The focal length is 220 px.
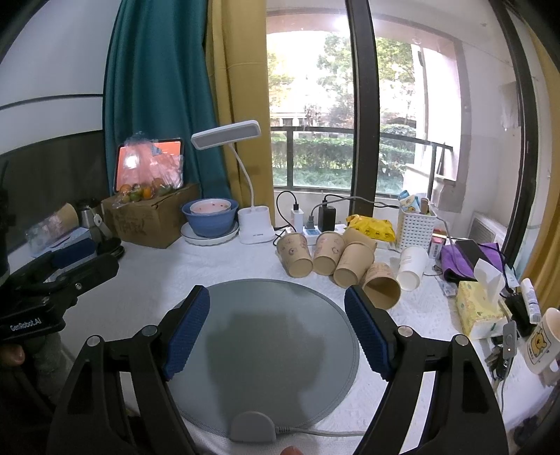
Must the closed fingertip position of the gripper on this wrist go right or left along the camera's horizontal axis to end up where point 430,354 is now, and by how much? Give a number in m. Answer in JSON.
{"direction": "right", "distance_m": 0.059}

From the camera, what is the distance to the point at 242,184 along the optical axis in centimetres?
62.5

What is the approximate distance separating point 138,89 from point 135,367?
86.8cm

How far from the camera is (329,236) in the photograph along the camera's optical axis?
49.0cm

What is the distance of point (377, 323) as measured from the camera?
7.9cm

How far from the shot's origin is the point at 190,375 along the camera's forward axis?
22.6cm

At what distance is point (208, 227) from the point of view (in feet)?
1.878

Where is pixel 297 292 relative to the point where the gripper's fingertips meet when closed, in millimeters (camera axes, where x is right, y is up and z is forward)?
(39, -85, 276)

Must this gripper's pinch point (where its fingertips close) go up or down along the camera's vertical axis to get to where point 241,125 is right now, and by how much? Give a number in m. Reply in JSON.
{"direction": "up", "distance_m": 0.250}

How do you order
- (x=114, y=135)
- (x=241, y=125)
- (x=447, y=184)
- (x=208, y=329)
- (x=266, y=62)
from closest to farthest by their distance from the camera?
(x=208, y=329) < (x=241, y=125) < (x=266, y=62) < (x=114, y=135) < (x=447, y=184)

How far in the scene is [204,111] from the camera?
1.689ft

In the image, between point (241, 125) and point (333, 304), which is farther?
point (241, 125)

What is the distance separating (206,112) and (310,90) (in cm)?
145.8

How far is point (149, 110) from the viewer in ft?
1.890

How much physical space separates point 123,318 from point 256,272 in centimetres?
30.2

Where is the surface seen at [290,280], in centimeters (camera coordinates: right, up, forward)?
(2.8, -10.8, 44.6)

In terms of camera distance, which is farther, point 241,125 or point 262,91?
point 262,91

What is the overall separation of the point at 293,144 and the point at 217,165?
5.080 feet

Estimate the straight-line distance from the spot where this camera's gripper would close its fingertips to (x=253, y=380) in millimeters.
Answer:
192

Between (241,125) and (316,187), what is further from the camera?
(316,187)

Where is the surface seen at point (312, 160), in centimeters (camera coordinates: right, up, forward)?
(35.1, 67.5, 203.5)

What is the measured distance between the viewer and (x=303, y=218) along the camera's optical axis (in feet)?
2.180

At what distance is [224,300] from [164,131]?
59.6cm

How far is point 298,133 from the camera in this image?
6.319 feet

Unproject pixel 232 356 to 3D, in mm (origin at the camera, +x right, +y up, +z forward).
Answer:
(-63, -181, 265)

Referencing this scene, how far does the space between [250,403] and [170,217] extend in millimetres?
515

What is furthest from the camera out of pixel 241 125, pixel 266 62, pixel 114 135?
pixel 114 135
